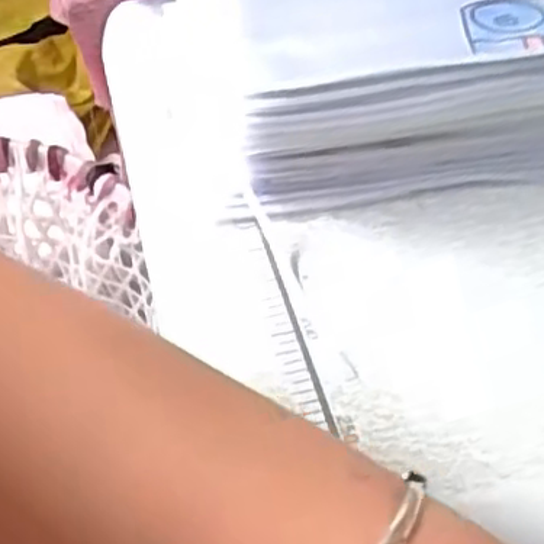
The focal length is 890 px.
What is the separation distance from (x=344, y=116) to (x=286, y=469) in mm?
184

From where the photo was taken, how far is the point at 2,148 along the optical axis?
81.3cm

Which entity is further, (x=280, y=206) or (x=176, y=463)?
(x=280, y=206)

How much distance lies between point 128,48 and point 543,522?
1.379 ft

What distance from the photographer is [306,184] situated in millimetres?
408

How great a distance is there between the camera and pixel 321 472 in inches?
9.38

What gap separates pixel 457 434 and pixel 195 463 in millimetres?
130

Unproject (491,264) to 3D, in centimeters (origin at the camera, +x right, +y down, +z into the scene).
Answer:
(9.4, -0.3, 39.4)

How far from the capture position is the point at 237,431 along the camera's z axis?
241 millimetres

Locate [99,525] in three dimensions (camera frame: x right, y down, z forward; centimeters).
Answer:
(-4.5, 6.6, 23.1)

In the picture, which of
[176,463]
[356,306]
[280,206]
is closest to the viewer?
[176,463]

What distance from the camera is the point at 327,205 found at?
417 mm

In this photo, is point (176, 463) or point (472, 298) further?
point (472, 298)

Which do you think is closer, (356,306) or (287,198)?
(356,306)

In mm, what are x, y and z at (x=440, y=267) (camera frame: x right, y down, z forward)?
(72, -2, 394)

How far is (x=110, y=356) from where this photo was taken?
0.243m

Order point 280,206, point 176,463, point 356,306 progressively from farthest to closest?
point 280,206
point 356,306
point 176,463

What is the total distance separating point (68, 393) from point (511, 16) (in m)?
0.272

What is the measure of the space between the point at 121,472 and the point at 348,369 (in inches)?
5.50

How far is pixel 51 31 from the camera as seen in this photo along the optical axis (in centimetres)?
159.0

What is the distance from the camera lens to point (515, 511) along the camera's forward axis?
0.307 metres

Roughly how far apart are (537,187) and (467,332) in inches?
3.87

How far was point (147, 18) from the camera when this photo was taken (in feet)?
1.863
